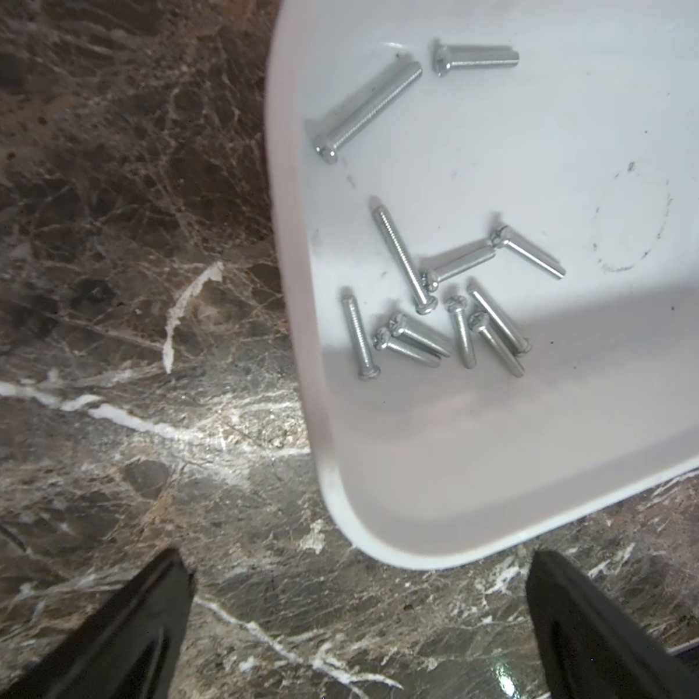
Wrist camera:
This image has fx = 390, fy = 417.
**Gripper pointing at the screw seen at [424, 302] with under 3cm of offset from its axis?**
nope

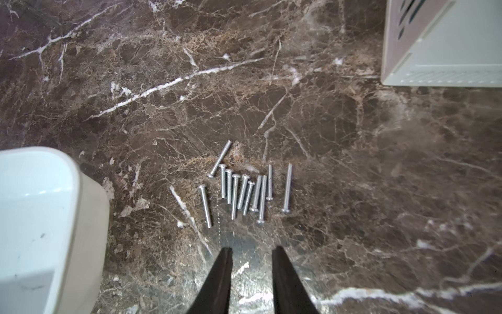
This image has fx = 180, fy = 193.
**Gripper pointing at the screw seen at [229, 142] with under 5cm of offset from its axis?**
yep

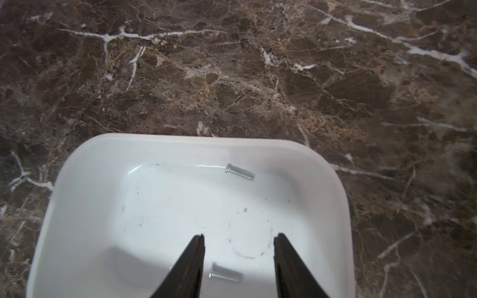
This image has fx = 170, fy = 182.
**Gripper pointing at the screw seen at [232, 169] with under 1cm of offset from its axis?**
nope

